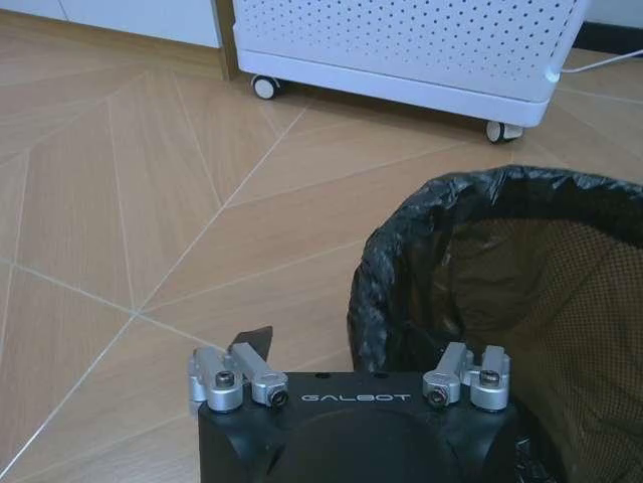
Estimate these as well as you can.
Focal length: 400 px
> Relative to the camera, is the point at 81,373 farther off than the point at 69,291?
No
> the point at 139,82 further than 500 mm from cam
Yes
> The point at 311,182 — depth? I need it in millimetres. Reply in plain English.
Roughly 640 mm from the viewpoint.
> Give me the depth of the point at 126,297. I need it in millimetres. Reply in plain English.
I'd say 496 mm.
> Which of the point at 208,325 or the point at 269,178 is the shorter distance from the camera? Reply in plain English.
The point at 208,325 is in front.
